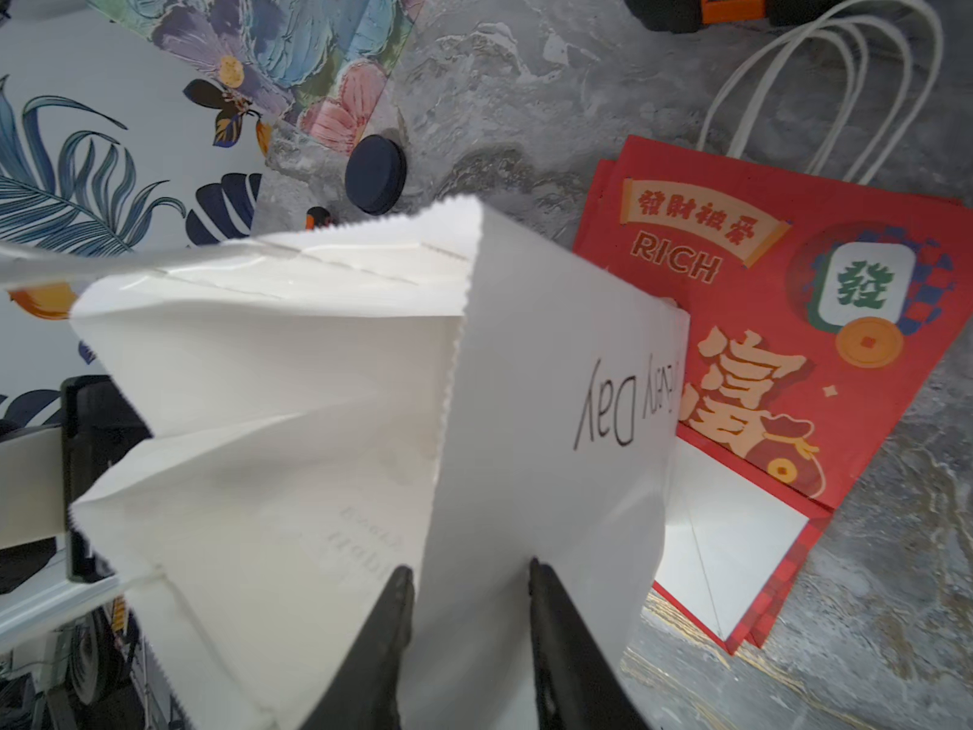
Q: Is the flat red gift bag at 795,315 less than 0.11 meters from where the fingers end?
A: No.
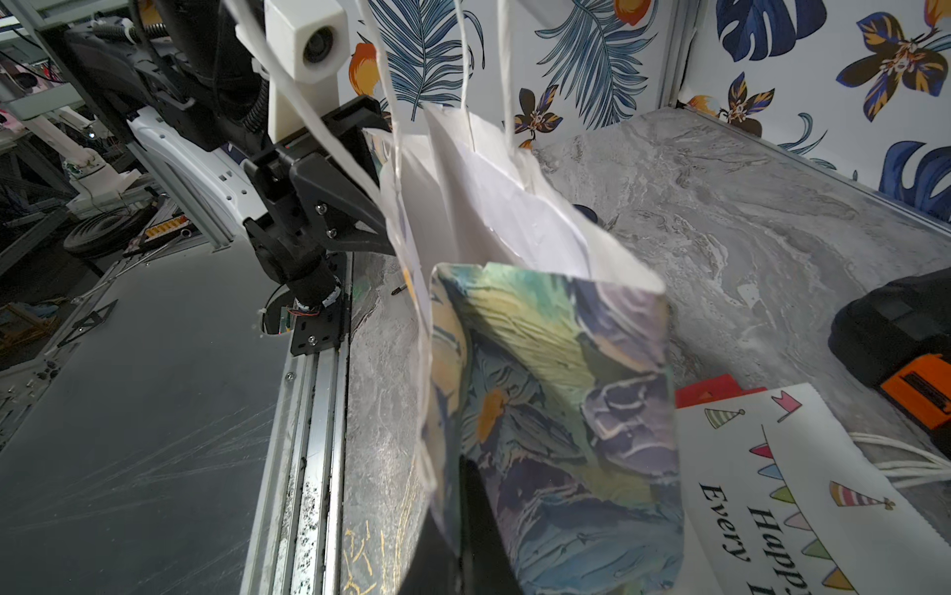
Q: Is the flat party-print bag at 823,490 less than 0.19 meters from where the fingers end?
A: No.
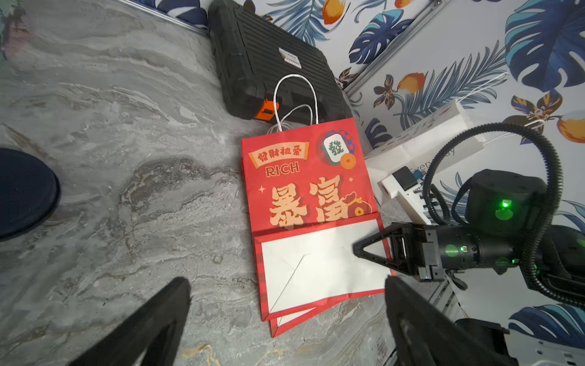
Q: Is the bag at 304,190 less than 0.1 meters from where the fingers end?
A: No.
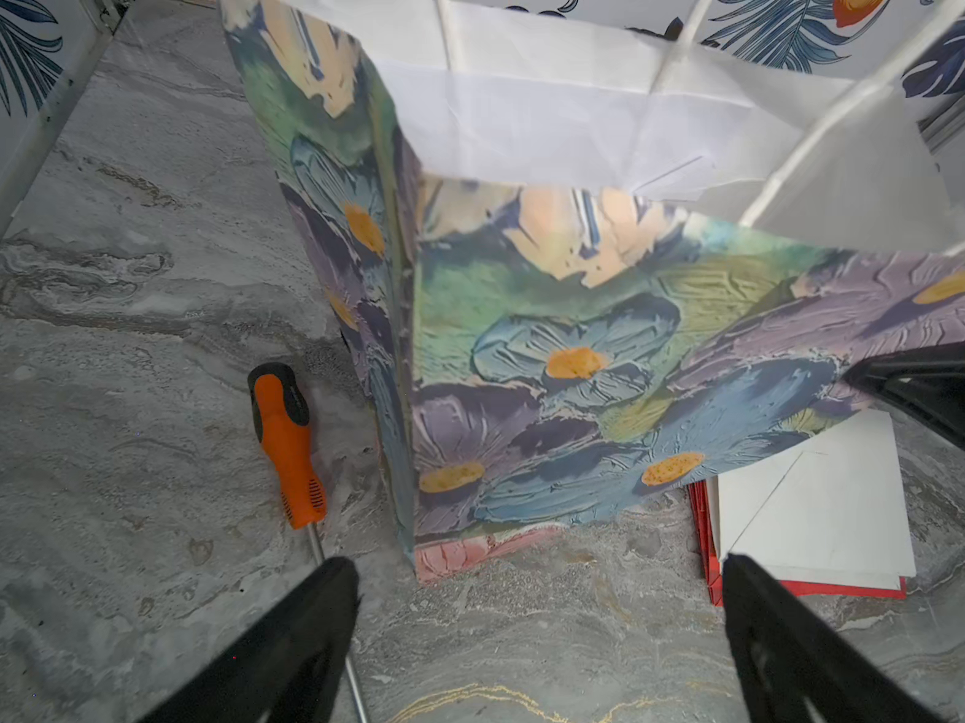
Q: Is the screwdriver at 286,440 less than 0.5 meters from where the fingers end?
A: Yes.
